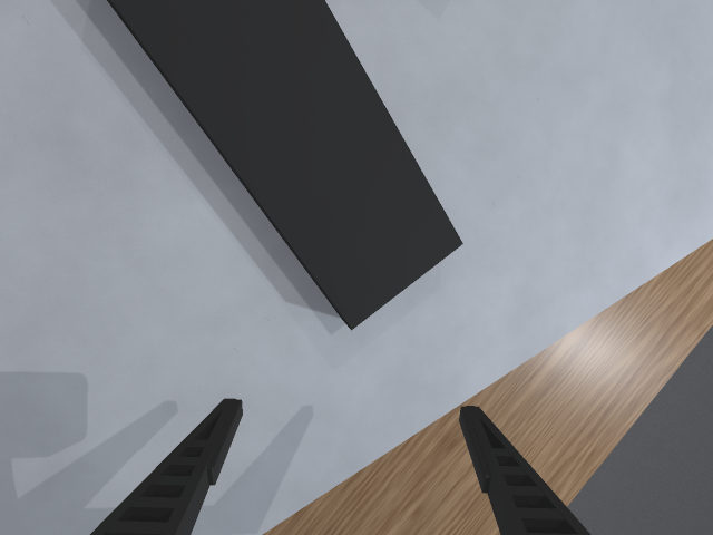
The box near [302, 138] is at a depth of 219 millimeters.
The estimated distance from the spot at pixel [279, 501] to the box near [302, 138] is 231 millimeters.
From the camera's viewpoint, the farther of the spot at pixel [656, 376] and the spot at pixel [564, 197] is the spot at pixel [656, 376].
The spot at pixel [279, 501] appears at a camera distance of 282 millimeters.
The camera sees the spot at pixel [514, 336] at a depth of 313 millimeters.
